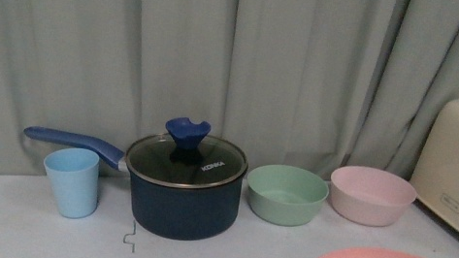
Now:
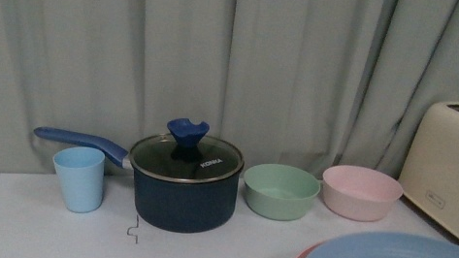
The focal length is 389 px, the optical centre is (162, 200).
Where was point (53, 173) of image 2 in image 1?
[45, 175]
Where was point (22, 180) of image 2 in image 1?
[13, 183]
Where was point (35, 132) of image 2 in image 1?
[25, 132]
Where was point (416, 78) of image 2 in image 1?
[432, 73]
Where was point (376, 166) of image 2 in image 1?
[386, 166]
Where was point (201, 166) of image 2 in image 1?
[202, 169]
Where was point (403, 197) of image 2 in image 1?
[416, 201]
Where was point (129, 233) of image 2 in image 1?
[125, 240]
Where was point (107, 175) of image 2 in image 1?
[102, 176]
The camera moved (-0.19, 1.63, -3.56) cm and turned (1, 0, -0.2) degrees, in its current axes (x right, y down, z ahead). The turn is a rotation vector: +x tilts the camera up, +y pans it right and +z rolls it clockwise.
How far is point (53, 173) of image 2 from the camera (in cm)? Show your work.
Match in image 1: (45, 175)
Lens distortion: small
Without the rotation = (45, 175) rotated by (-1, 0, 0.2) degrees = (45, 181)
Disparity in x = 45 - 53 = -8 px, too small to triangulate
Estimated depth ≈ 70.9 cm
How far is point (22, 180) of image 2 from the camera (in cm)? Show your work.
Match in image 1: (13, 183)
Lens distortion: small
Without the rotation = (13, 183) rotated by (-1, 0, 0.2) degrees = (13, 189)
Disparity in x = 13 - 22 = -9 px, too small to triangulate
Estimated depth ≈ 70.0 cm
